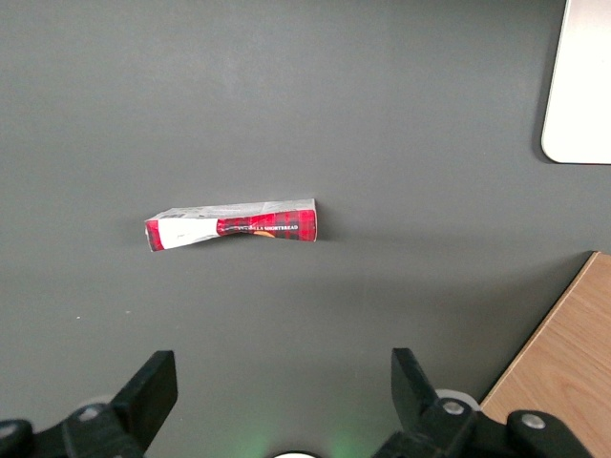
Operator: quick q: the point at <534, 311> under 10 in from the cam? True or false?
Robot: false
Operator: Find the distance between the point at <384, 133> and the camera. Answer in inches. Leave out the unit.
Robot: 20.7
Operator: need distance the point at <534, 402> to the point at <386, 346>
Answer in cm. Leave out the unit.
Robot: 22.2
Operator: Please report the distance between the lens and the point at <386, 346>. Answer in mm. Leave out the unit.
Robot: 612
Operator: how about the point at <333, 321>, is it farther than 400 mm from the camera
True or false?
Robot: true
